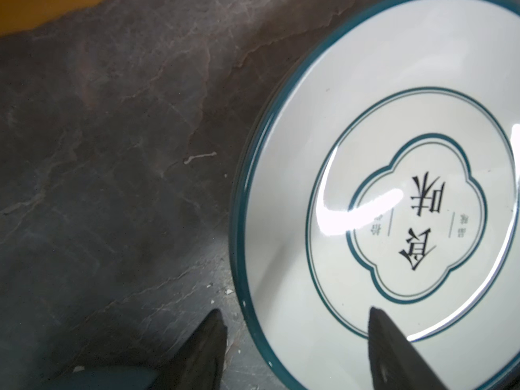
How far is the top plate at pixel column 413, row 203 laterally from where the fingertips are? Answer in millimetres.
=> 65 millimetres right.
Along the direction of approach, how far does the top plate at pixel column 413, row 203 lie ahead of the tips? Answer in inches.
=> Around 2.3 inches.
